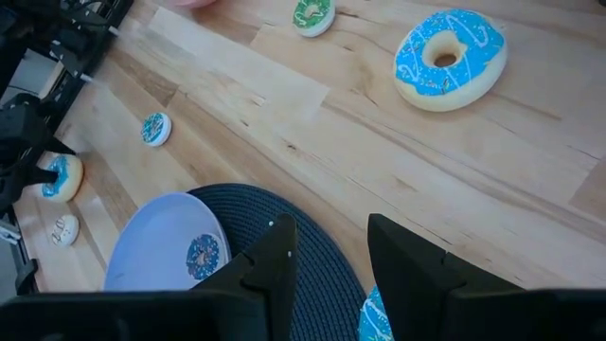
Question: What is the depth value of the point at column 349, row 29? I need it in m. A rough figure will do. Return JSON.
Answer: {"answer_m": 0.32}

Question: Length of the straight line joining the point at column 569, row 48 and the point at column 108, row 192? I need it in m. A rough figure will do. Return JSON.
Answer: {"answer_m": 0.56}

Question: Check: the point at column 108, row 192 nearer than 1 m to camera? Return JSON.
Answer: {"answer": true}

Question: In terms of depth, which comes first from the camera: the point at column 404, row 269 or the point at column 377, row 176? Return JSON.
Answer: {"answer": "point at column 404, row 269"}

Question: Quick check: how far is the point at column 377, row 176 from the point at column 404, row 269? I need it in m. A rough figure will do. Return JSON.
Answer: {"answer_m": 0.20}

